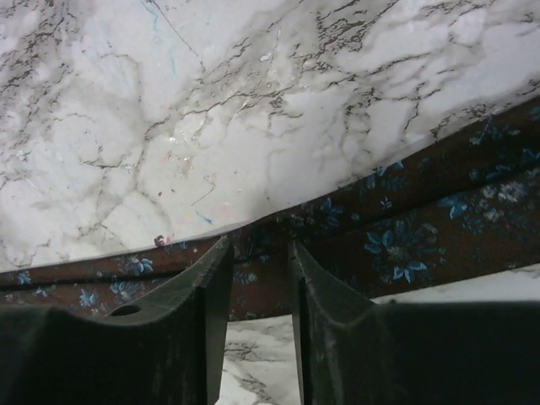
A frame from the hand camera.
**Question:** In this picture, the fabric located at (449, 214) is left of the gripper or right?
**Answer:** right

